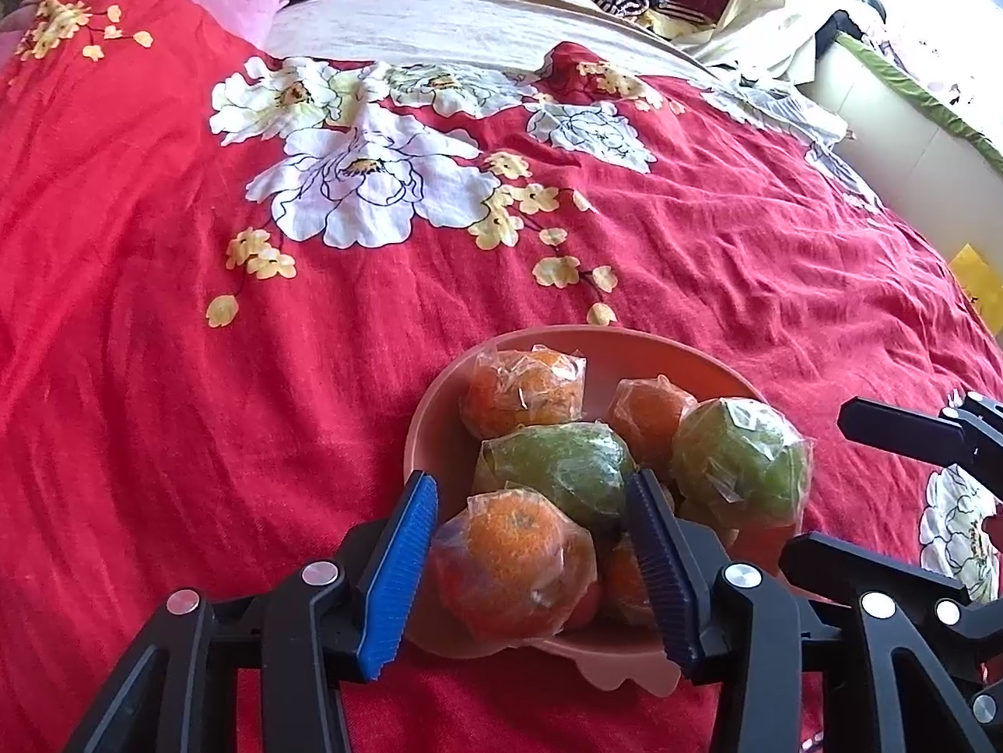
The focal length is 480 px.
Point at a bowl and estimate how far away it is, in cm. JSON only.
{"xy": [608, 652], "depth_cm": 13.0}
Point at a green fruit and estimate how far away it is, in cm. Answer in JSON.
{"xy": [738, 459], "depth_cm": 13.4}
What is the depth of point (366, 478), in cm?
15.7
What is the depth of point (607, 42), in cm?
66.2
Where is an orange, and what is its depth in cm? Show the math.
Location: (539, 385)
Edge pixels: (461, 399), (583, 384)
Size in the image = sqrt((583 - 461)**2 + (399 - 384)**2) = 123 px
Actual size ~ 4.4 cm
Depth = focal length * actual size / size in the image = 480 * 4.4 / 123 = 17.2 cm
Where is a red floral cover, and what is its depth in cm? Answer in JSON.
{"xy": [194, 276], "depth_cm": 18.6}
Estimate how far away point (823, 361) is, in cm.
24.6
